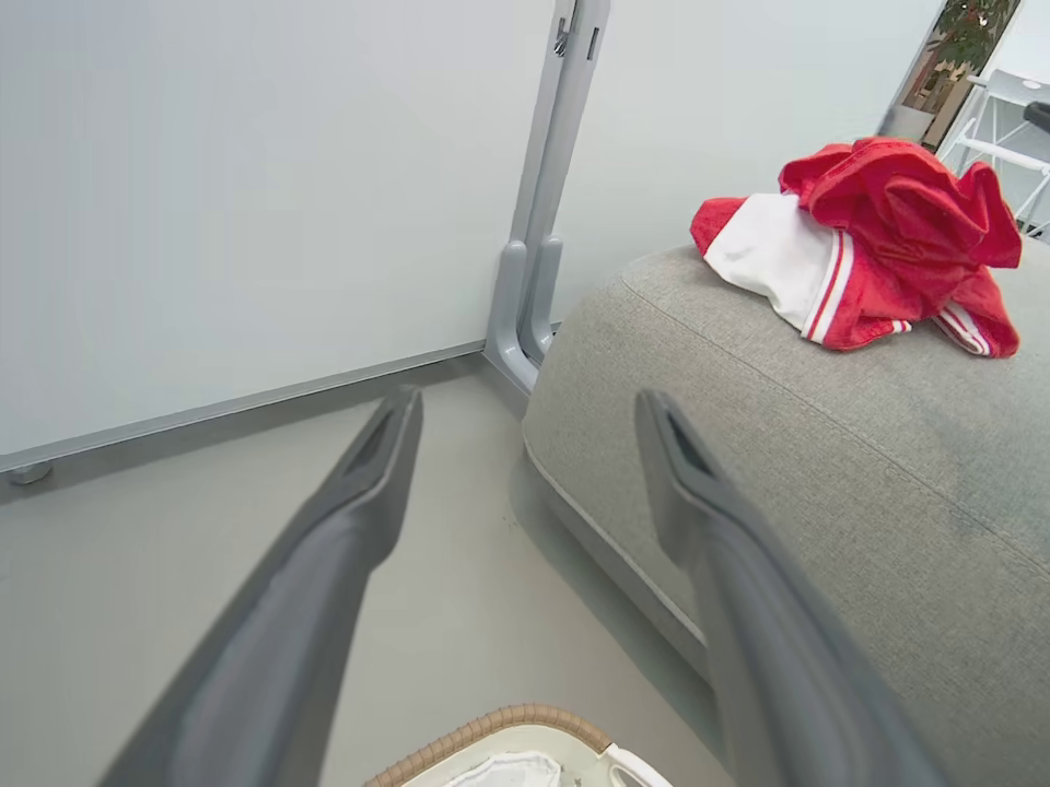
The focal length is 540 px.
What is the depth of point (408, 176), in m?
0.56
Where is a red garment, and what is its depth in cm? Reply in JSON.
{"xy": [923, 227], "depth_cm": 36.0}
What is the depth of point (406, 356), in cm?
70.4
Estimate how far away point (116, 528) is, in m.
0.49
